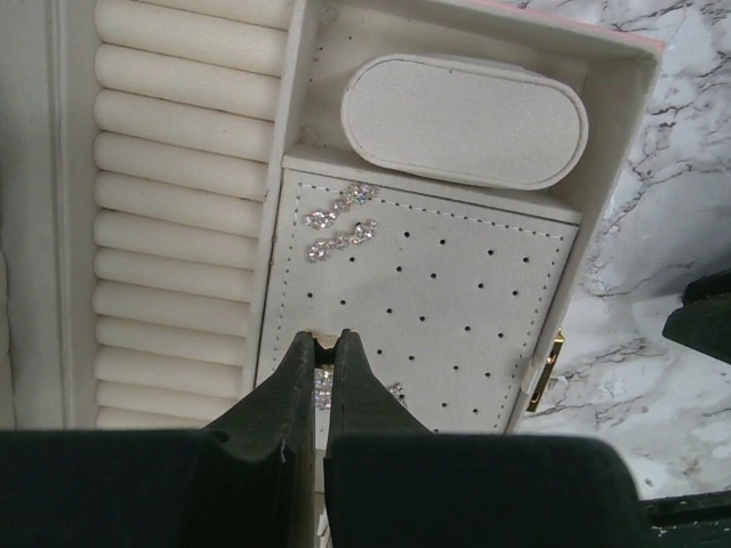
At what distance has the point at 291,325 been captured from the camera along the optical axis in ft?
0.579

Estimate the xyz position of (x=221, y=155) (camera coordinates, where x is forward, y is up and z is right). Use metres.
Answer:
(0.164, 0.039, -0.048)

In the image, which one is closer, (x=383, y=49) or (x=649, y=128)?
(x=383, y=49)

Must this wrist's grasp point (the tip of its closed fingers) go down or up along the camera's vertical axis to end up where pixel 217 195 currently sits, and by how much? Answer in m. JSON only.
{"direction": "up", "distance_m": 0.047}

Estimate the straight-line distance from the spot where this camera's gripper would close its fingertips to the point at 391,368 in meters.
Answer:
0.040

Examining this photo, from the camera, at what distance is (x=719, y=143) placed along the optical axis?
0.229 metres

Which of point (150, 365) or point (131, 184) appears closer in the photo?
point (131, 184)

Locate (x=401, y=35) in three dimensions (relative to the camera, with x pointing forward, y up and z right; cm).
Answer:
(17.3, 8.3, 1.2)

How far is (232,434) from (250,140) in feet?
0.361

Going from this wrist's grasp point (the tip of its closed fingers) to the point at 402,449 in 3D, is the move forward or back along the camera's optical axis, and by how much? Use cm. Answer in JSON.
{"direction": "back", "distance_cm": 11.6}

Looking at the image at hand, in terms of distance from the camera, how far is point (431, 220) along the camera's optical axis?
0.162 metres

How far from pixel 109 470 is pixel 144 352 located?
17.2 cm

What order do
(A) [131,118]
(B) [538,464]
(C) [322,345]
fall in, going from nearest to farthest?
(B) [538,464]
(C) [322,345]
(A) [131,118]

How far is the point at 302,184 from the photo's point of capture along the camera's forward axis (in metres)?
0.159

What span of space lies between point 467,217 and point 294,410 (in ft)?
0.318

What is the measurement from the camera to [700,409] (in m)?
0.283

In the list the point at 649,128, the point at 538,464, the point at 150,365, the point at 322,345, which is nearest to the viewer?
the point at 538,464

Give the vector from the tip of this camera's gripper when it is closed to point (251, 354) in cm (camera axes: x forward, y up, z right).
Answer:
(3.1, -0.9, -3.1)

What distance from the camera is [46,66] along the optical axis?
139 mm

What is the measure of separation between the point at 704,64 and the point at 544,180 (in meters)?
0.132

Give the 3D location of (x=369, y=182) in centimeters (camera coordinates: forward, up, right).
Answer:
(15.6, 2.9, 0.1)

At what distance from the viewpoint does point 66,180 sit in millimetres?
154

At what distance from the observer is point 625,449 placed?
0.963 feet

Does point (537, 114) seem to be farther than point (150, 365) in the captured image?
No

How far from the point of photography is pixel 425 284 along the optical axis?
17.0 cm

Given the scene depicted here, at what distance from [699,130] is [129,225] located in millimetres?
246

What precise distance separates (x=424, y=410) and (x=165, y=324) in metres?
0.103
